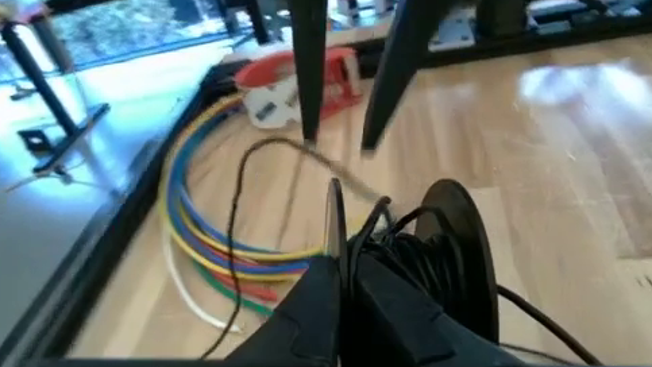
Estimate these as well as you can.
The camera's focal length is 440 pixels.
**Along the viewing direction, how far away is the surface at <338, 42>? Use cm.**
approx. 63.7 cm

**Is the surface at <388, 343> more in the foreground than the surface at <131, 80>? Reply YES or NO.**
YES

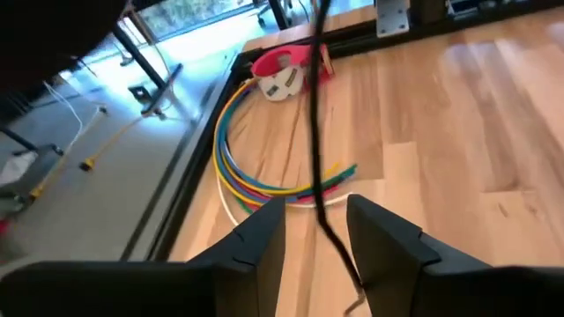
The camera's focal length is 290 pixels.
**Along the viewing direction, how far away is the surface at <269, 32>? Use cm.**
approx. 272.0 cm

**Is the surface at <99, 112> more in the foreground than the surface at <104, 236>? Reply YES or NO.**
NO

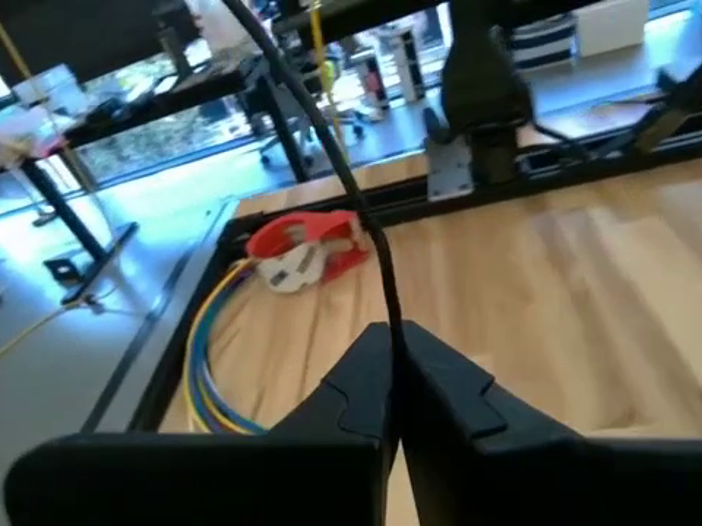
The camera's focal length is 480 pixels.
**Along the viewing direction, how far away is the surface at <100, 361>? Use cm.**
approx. 202.7 cm

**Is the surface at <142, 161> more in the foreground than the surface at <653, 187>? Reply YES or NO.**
NO

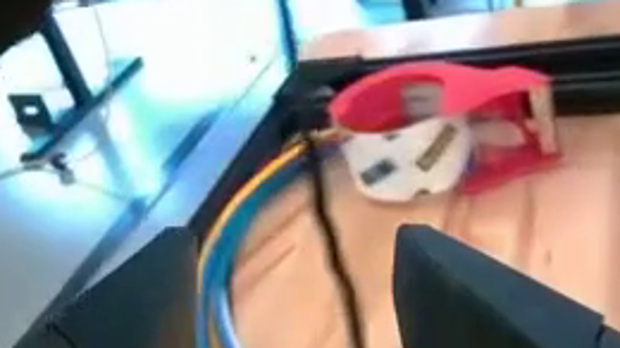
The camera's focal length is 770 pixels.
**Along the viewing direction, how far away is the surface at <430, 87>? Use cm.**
approx. 51.2 cm

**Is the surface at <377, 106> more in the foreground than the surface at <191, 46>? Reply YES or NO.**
YES

